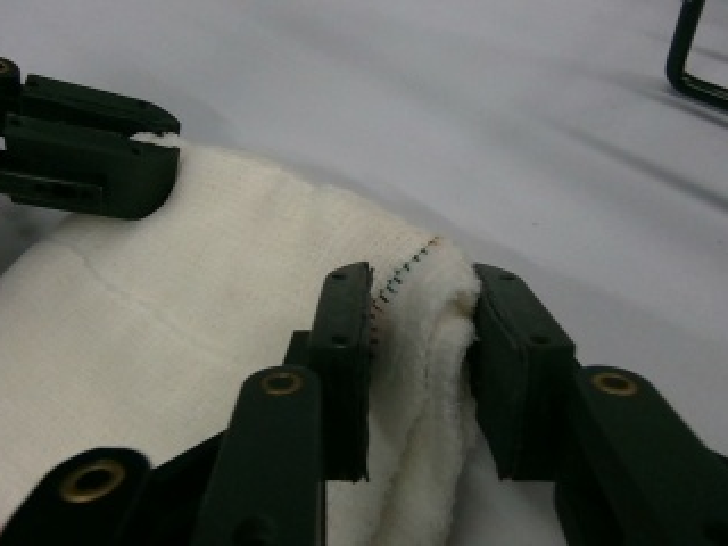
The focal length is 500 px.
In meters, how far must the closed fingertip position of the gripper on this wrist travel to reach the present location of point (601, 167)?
0.059

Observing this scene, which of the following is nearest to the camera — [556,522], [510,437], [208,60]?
[510,437]

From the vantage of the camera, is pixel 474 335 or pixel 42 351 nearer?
pixel 474 335

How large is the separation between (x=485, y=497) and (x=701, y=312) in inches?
2.34

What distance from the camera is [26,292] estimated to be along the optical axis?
13.0 centimetres

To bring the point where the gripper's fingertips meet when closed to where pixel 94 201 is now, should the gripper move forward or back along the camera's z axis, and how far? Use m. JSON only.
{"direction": "forward", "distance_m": 0.023}

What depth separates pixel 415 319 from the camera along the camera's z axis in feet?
0.287

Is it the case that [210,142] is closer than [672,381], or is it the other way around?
[672,381]

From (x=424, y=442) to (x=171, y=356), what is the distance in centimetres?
5.6

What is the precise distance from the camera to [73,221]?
0.148m

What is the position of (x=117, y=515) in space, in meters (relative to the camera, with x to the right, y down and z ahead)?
(-0.025, 0.025, 0.050)

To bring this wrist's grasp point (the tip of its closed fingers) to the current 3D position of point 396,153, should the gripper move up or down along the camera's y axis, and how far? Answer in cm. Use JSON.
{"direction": "up", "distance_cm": 4.1}

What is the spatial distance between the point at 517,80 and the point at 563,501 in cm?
11.4

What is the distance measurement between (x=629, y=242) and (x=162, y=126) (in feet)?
0.427

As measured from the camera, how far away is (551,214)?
0.121m

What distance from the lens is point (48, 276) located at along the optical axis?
0.129 meters

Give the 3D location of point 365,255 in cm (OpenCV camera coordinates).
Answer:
(0.0, -0.3, 10.1)

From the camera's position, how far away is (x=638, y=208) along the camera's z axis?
4.53 inches

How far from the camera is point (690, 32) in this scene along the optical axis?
0.360ft

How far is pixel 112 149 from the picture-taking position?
0.130 metres

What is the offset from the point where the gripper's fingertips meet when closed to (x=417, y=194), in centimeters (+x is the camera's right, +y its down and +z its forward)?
(0.3, -2.8, 2.3)

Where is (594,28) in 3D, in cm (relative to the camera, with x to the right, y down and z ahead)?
(6.7, -7.1, 14.1)

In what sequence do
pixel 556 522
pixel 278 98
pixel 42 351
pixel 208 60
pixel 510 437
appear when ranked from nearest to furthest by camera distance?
pixel 510 437 < pixel 556 522 < pixel 42 351 < pixel 278 98 < pixel 208 60

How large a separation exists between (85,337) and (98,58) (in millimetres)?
152

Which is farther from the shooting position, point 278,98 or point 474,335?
point 278,98

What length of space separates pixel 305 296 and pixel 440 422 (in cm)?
3.7

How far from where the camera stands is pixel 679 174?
0.116m
